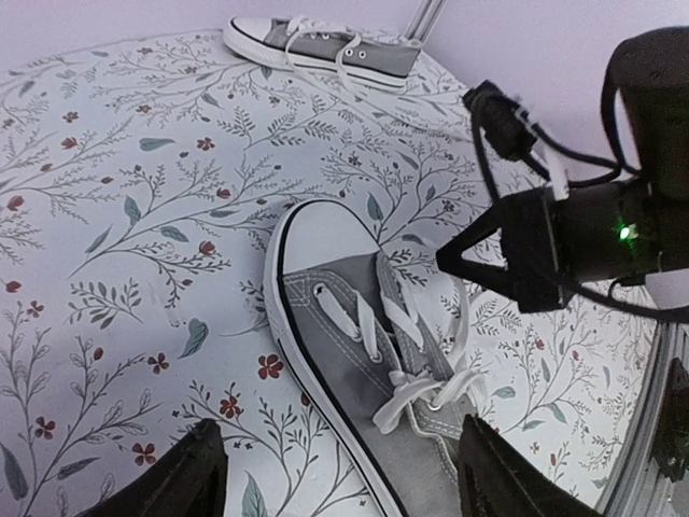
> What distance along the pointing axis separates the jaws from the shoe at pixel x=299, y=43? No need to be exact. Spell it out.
Fifteen inches.
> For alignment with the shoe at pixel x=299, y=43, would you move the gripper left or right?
Left.
